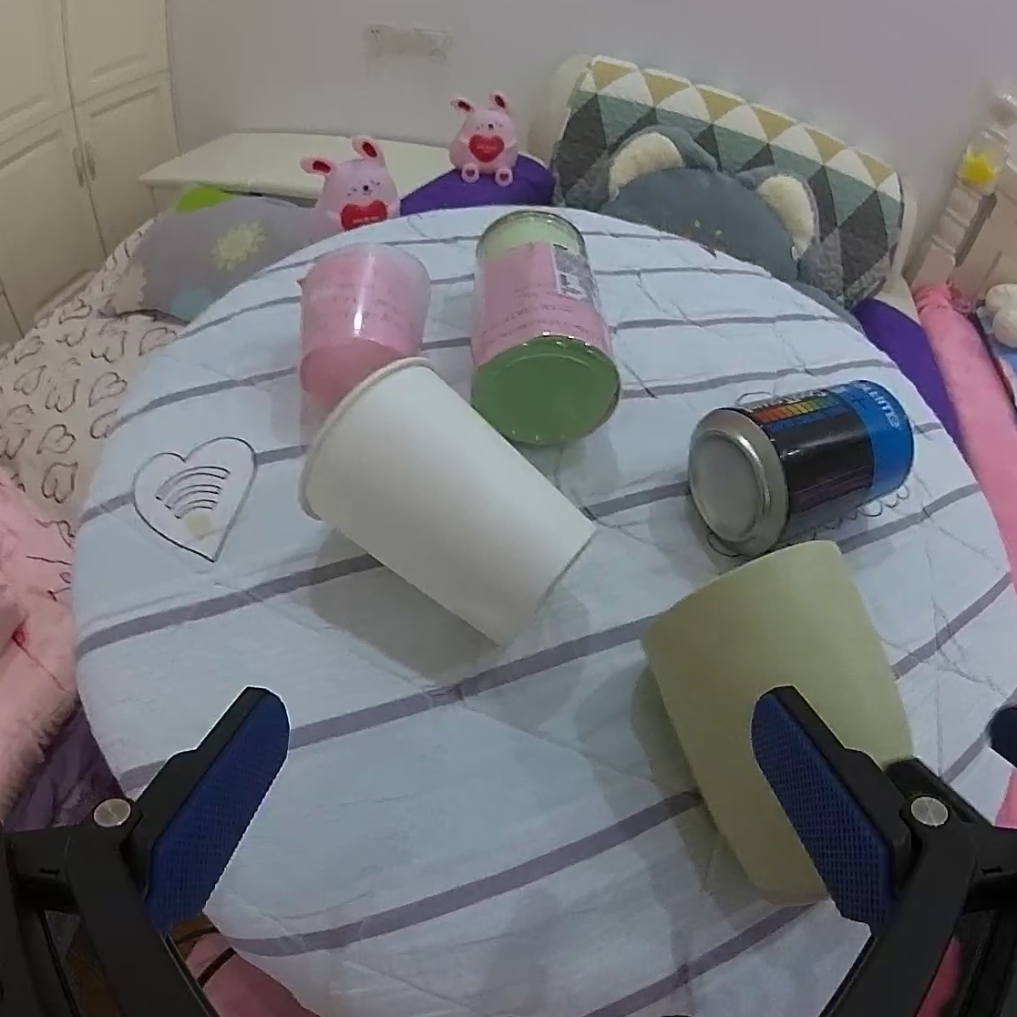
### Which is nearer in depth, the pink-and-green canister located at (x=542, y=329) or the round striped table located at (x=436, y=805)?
The round striped table is closest.

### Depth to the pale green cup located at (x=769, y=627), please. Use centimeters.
Around 14.5 cm.

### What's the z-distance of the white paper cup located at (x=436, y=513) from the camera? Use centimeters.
About 17.1 cm from the camera.

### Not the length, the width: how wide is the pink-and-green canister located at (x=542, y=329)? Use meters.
Roughly 0.060 m.

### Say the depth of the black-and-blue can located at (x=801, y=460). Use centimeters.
It's roughly 20.2 cm from the lens.

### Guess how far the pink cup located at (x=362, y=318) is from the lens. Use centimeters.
22.5 cm.

